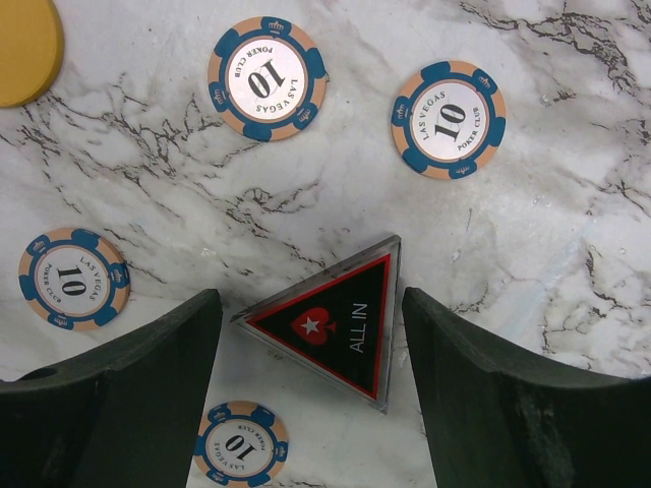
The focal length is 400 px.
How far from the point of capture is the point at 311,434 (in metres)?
0.167

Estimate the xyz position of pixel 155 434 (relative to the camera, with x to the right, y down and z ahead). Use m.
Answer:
(-0.041, 0.044, 0.093)

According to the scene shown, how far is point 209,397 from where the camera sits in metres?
0.162

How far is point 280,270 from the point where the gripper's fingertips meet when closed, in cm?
1.6

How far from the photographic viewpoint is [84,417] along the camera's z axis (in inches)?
2.62

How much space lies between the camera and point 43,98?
0.137 m

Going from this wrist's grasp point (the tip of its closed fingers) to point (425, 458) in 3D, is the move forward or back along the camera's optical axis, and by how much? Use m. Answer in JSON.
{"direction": "forward", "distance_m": 0.021}

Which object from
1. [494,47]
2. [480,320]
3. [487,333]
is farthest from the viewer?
[480,320]

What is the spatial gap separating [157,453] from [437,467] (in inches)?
2.89

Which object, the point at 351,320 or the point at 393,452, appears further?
the point at 393,452

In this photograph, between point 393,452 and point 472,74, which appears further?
point 393,452

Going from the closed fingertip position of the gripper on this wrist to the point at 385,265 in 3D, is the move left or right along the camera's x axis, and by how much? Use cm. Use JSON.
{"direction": "right", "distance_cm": 2.7}

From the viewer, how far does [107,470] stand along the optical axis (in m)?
0.074

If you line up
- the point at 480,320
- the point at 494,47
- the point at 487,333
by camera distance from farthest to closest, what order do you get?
the point at 480,320, the point at 494,47, the point at 487,333

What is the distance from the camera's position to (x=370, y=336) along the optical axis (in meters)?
0.150

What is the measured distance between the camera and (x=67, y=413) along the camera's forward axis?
2.45 inches

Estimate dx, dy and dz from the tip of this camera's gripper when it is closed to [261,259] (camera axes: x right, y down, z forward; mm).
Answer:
(-19, -15, 1)

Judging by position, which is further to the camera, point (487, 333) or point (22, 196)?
point (22, 196)

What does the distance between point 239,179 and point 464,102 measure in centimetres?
8.4

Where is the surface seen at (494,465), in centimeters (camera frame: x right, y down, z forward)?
(3.0, 4.0, 7.2)

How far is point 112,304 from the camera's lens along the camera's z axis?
15.2 cm

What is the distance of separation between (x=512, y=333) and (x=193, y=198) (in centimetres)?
13.4

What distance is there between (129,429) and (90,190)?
9.7 centimetres

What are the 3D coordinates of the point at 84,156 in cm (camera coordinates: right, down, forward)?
(-8.7, -3.2, 14.1)

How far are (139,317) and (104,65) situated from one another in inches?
3.61

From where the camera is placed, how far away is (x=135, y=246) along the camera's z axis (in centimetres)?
14.9

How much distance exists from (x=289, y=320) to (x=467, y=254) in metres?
0.072
